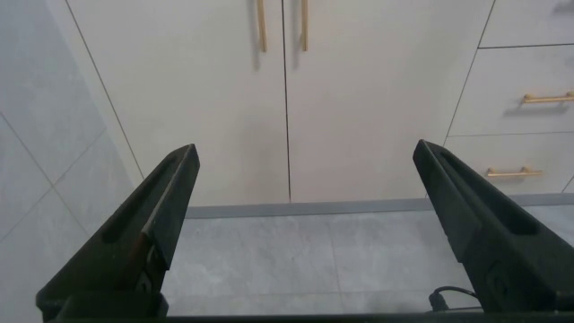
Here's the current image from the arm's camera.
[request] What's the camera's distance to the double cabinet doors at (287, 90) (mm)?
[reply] 666
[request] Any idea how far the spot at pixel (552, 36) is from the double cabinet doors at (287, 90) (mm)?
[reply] 571
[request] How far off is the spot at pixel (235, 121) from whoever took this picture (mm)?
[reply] 718
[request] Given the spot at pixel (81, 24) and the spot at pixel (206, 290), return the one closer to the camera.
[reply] spot at pixel (81, 24)
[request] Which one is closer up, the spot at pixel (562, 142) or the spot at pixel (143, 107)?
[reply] spot at pixel (143, 107)
